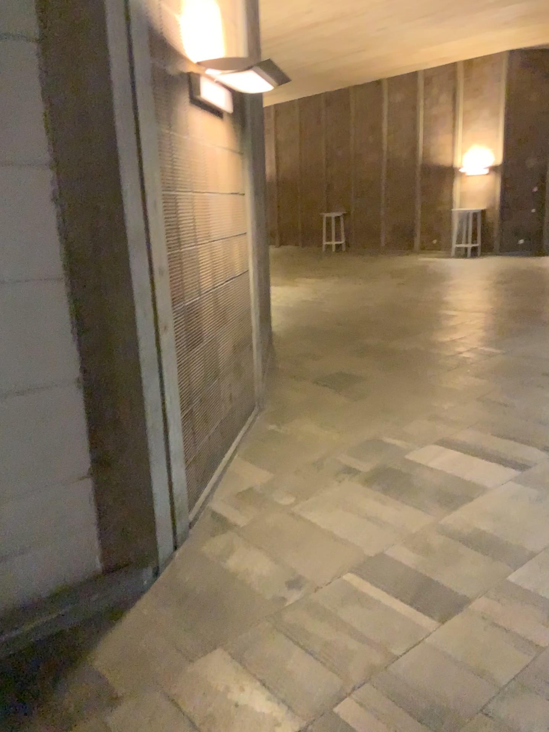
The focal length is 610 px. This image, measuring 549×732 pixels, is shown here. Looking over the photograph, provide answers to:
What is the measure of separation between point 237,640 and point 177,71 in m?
2.38

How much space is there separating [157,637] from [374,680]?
0.77 metres

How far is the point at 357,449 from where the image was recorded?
380 cm

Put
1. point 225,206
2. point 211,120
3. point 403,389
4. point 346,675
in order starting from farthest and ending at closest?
point 403,389, point 225,206, point 211,120, point 346,675

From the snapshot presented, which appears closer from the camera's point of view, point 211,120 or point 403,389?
point 211,120

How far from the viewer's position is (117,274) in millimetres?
2266

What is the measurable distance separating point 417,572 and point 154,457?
118cm

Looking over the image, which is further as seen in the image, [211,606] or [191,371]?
[191,371]

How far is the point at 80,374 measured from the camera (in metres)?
2.36

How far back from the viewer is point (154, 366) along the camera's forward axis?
2.47 metres

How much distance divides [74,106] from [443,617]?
7.40 feet

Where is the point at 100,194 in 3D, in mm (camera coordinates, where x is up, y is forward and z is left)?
(589, 2189, 624)

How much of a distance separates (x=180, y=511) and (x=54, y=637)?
0.78 m

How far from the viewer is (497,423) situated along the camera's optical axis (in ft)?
13.6

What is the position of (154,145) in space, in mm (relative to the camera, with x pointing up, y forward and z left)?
(841, 2410, 471)

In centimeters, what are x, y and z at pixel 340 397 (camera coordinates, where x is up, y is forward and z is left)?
(-31, 476, -52)

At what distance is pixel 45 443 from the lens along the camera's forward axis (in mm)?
2326

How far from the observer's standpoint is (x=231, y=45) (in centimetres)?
371

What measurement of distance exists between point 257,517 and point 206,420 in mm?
585

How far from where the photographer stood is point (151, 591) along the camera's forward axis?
2432 millimetres

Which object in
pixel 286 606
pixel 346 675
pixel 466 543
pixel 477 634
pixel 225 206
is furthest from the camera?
pixel 225 206

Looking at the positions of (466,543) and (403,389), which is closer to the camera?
(466,543)

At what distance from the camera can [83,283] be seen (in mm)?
2275
